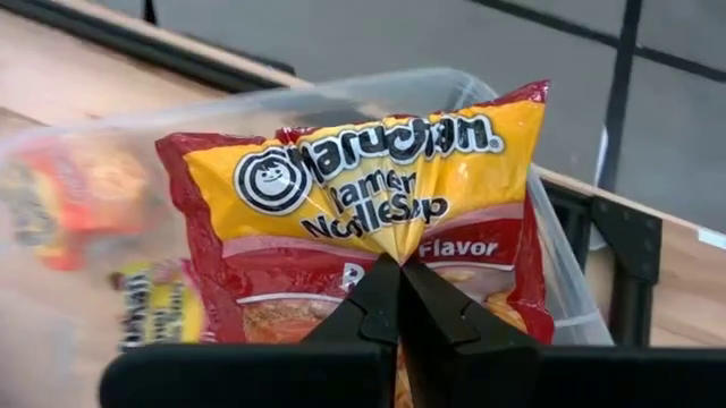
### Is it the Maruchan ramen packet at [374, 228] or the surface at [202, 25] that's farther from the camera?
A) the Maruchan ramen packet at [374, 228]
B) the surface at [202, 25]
B

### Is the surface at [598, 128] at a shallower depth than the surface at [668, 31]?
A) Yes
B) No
A

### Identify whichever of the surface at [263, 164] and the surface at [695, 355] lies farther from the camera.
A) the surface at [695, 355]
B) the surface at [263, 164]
B

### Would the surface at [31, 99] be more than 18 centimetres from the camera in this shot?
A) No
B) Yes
B

